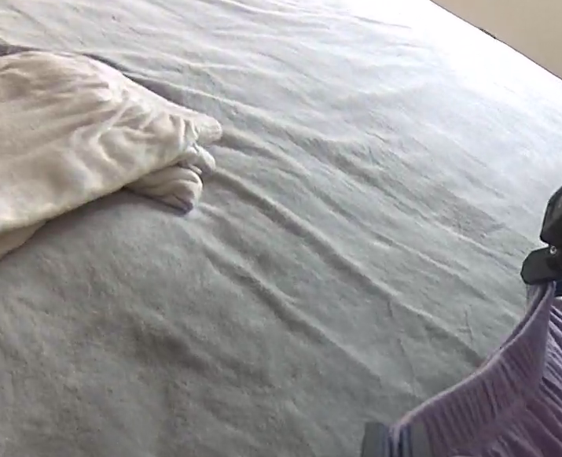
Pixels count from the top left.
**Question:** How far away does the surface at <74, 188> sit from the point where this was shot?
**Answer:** 24.8 centimeters

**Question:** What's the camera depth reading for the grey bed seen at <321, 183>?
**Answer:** 36.9 centimeters

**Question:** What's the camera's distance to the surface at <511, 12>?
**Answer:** 228.4 centimeters

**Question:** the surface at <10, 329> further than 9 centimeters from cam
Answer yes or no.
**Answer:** yes

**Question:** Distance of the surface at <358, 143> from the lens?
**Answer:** 44.7 centimeters

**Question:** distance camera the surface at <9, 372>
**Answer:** 18.4 centimeters

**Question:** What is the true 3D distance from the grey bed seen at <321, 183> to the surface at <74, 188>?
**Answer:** 16.8 centimeters

